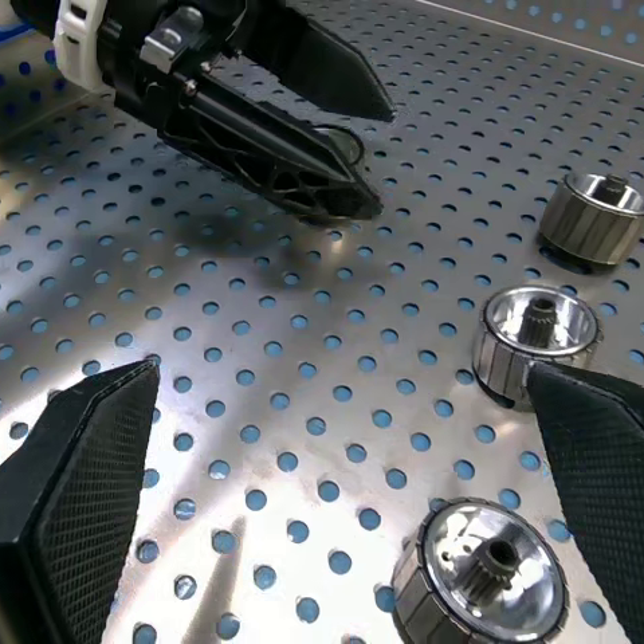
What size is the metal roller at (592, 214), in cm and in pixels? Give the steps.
Real span ≈ 3.5 cm
Endpoints: (555, 193), (636, 239)
Span in pixels = √((636 - 555)² + (239 - 193)²) = 93 px
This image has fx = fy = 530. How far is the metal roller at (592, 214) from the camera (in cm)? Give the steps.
Distance from the camera = focal length · real span / span in pixels = 530 · 3.5 / 93 = 19.9 cm
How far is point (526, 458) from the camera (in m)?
0.165
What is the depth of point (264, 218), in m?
0.232
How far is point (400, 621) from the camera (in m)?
0.137
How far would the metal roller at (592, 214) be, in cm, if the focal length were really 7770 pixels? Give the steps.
Distance from the camera = focal length · real span / span in pixels = 7770 · 3.5 / 93 = 292.4 cm
